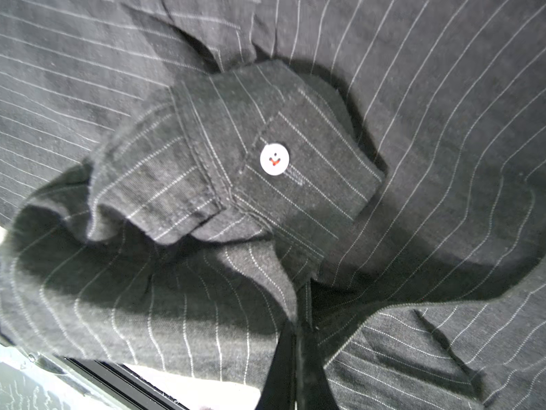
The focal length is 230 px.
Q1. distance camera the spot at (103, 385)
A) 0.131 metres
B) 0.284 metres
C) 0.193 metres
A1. B)

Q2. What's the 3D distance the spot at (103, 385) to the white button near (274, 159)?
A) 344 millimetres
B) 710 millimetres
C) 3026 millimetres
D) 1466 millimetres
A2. A)

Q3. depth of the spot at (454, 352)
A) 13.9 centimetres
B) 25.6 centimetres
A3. A)

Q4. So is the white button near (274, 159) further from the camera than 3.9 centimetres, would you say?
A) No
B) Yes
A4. B)

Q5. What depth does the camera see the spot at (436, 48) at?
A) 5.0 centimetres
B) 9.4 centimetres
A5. B)

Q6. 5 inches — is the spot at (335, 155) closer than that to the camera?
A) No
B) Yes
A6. B)

